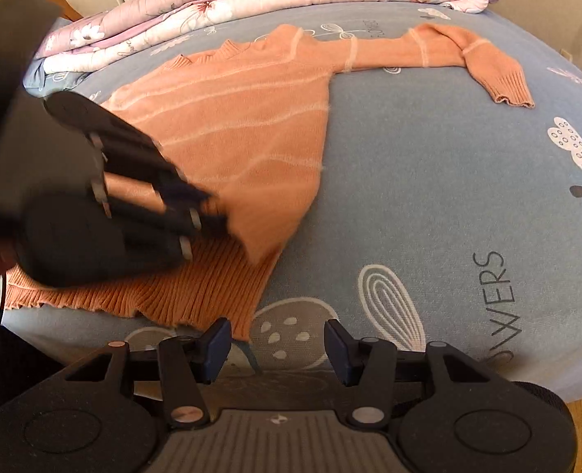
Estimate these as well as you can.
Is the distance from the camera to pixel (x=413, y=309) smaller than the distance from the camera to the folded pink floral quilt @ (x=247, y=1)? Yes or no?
yes

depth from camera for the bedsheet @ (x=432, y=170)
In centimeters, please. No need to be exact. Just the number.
26

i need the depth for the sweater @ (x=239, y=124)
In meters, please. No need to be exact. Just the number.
0.35

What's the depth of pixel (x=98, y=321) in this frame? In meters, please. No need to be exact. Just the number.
0.24

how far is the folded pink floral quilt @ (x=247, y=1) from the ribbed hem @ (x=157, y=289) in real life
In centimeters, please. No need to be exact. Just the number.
94

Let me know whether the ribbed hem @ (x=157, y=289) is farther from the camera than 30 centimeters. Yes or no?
no

